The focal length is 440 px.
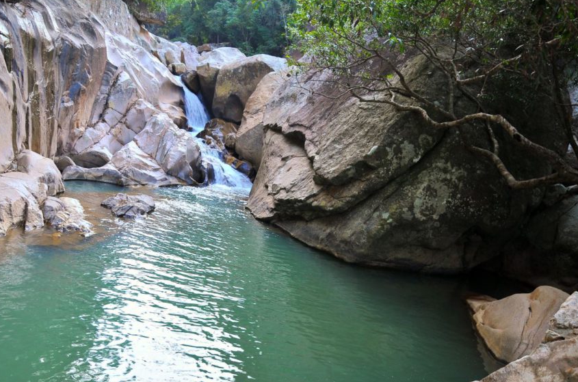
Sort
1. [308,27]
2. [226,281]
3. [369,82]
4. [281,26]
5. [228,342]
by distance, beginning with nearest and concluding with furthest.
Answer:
[228,342] < [226,281] < [369,82] < [308,27] < [281,26]

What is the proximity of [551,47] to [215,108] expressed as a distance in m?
22.3

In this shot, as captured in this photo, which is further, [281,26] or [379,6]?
[281,26]

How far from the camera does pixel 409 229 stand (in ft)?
36.7

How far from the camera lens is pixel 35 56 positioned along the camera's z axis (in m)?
14.9

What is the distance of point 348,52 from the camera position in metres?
12.0

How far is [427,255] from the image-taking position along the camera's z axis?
11.6 m

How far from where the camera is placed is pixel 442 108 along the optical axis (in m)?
10.6

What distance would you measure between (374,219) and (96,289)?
670 cm

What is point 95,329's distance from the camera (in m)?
6.35

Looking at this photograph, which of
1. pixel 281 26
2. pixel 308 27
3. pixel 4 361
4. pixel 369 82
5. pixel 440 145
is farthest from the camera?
pixel 281 26

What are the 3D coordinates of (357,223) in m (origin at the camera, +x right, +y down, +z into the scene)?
(1.81, 0.87, 11.68)

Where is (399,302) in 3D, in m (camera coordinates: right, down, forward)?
(2.35, 2.38, 9.34)

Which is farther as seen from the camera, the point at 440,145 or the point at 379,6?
the point at 440,145

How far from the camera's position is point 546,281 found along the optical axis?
37.0 feet

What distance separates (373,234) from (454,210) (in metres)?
2.07

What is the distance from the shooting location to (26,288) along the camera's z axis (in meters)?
7.36

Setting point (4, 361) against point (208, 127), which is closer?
point (4, 361)

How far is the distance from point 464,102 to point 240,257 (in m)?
6.89

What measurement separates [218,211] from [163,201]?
6.65 feet

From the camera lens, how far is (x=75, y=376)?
17.0ft

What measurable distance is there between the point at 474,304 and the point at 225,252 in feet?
19.2

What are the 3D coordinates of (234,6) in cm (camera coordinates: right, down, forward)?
(-551, -1867, 4567)
